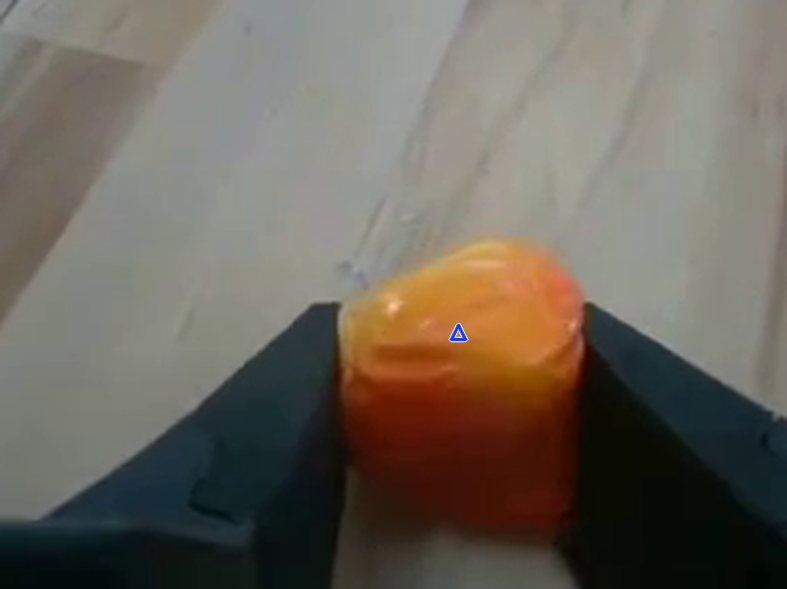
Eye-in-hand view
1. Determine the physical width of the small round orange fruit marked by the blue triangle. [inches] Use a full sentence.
A gripper closing on the small round orange fruit marked by the blue triangle needs an opening of about 0.9 inches.
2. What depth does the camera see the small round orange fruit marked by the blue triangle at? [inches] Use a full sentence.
The z-distance from the camera to the small round orange fruit marked by the blue triangle is 3.3 inches.
